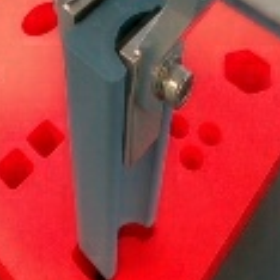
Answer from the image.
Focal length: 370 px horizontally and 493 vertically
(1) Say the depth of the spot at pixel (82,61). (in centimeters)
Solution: 12.0 centimeters.
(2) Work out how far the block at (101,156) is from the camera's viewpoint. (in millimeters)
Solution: 139 millimeters.
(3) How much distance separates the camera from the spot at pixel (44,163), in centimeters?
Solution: 21.7 centimeters.
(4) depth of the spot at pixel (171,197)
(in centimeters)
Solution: 21.4 centimeters.
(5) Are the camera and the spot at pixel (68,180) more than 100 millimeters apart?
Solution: Yes.
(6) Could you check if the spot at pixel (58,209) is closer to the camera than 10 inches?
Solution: Yes.
